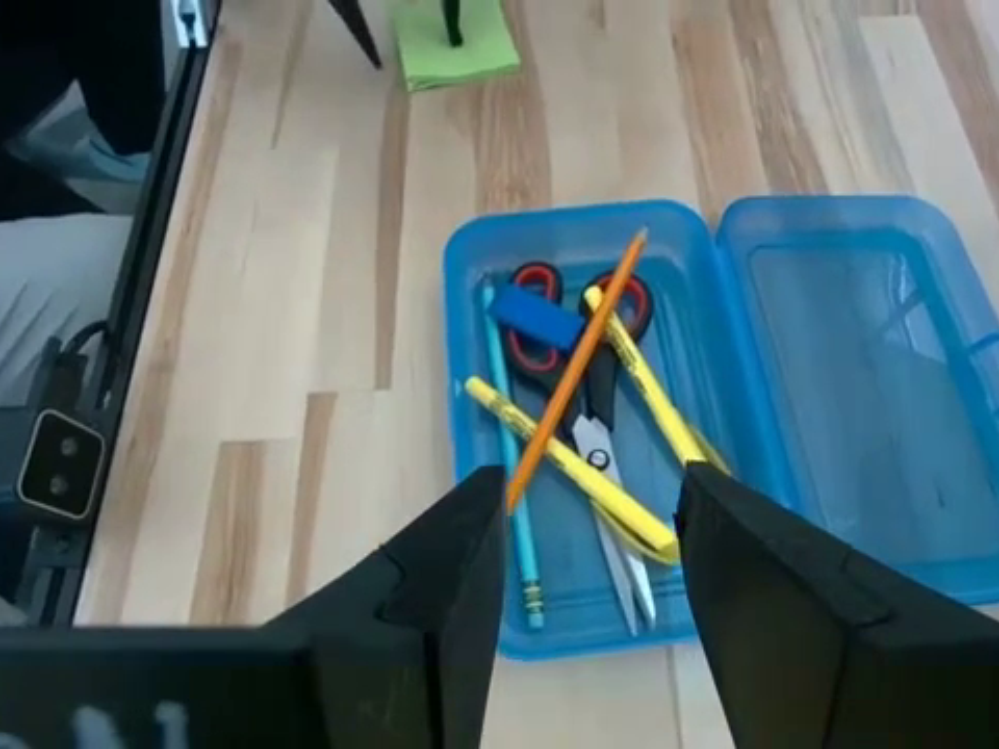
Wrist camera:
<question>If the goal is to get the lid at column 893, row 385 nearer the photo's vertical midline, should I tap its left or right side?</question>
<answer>right</answer>
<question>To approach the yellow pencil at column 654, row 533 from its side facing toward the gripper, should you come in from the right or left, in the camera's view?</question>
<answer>left</answer>
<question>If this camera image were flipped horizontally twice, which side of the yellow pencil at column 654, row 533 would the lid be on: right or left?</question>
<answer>right</answer>
